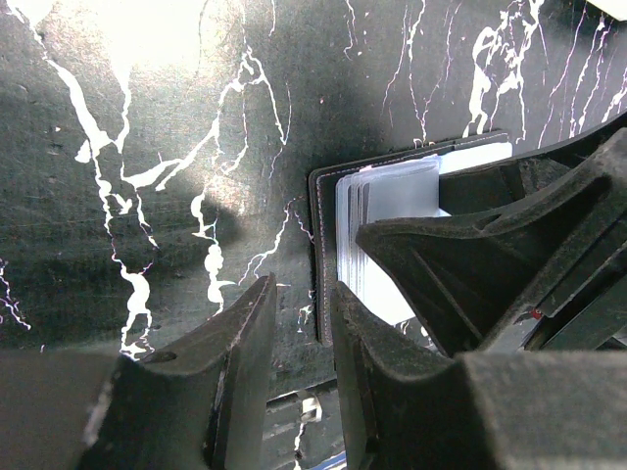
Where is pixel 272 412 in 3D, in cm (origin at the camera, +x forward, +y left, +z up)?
(22.6, 2.0, -10.3)

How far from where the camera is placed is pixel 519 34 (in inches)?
9.17

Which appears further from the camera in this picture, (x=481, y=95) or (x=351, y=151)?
(x=481, y=95)

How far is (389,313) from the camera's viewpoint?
227 mm

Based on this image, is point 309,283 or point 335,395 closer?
point 309,283

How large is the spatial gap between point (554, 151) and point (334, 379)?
180 mm

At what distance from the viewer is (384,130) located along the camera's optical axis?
200 millimetres

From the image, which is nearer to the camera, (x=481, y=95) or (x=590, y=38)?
(x=481, y=95)

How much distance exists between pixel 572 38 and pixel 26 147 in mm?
328

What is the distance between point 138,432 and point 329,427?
24.8cm

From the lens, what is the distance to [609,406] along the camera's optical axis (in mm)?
31

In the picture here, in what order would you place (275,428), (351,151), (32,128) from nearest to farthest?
(32,128), (351,151), (275,428)

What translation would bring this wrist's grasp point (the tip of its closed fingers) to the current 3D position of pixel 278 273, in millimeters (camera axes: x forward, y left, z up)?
(43, 12, 1)

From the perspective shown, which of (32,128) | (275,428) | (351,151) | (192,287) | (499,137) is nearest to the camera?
(32,128)

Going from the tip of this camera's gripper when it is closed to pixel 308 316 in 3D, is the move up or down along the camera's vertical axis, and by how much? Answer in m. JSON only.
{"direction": "down", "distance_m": 0.025}

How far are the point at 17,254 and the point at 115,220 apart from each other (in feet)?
0.107

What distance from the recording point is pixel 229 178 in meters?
0.163

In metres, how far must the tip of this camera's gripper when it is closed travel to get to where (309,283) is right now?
0.056

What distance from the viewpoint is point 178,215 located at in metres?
0.156

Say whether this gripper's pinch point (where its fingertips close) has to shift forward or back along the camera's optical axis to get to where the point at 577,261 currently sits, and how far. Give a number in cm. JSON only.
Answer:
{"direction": "back", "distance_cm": 4.4}

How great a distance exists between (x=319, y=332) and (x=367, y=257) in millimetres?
52

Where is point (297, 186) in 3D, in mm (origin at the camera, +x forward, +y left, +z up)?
(182, 4, 24)

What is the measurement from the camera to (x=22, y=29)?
11.3 centimetres

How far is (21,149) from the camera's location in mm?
122

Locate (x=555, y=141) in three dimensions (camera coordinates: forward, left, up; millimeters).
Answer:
(294, -193, 75)

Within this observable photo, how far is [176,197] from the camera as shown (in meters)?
0.153

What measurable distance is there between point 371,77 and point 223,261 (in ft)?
0.369
